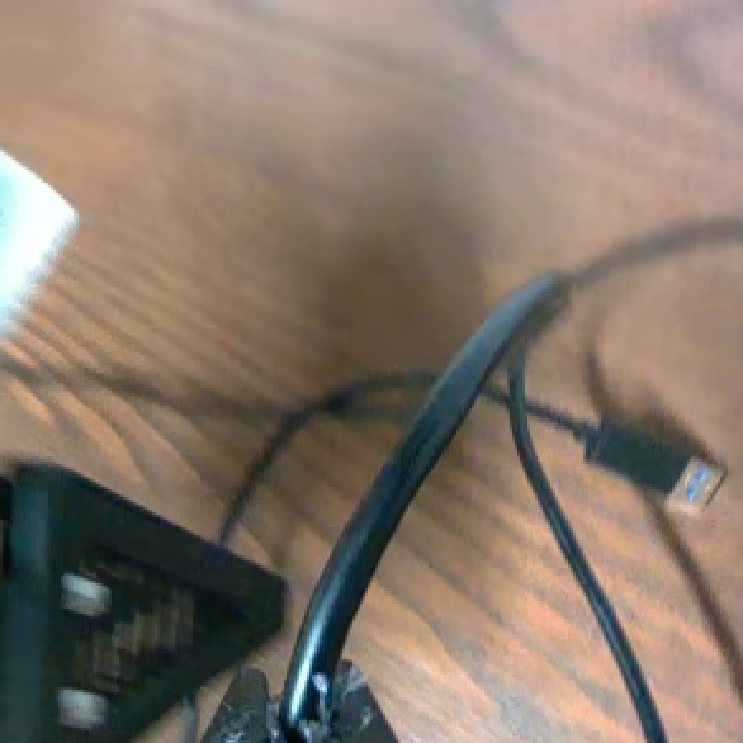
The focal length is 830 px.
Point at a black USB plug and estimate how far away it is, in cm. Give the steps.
Location: (627, 452)
Edge pixels: (592, 435), (712, 495)
Apparent size = √((712 − 592)² + (495 − 435)²) = 134 px
Physical size ≈ 4.0 cm
Depth = focal length × physical size ÷ apparent size = 830 × 4.0 ÷ 134 = 24.8 cm
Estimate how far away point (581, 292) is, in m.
0.288
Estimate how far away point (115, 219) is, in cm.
39.8
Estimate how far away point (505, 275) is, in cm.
30.2
